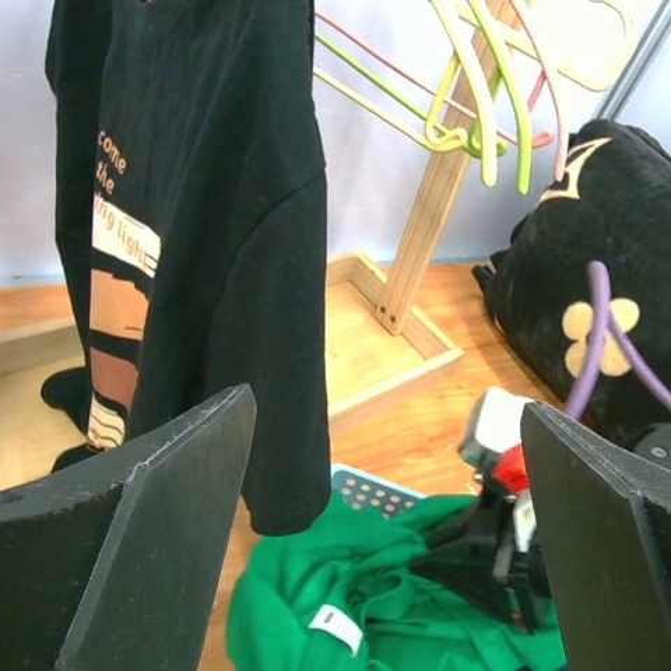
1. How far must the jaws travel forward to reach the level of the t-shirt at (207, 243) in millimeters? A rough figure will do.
108
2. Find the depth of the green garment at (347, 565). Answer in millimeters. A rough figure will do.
371
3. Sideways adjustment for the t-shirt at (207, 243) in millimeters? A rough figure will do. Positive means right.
-83
